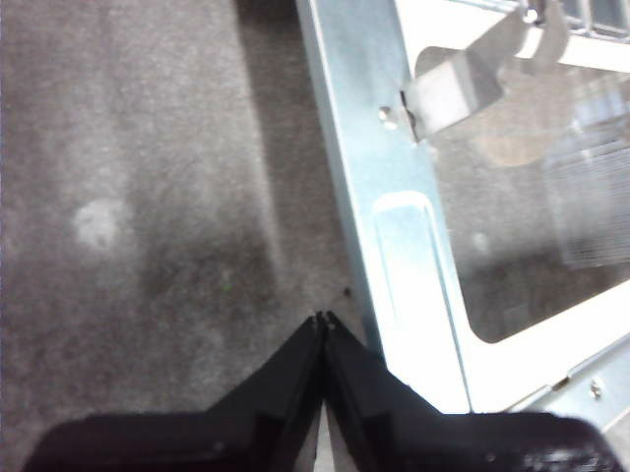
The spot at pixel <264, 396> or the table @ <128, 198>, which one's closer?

the spot at pixel <264, 396>

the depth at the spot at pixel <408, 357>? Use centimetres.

roughly 10.3 centimetres

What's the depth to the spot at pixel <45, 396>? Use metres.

roughly 0.112 metres

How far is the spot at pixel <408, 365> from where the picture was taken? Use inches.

roughly 4.0 inches

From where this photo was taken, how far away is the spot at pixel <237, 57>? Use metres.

roughly 0.154 metres

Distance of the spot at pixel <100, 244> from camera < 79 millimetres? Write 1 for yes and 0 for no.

0

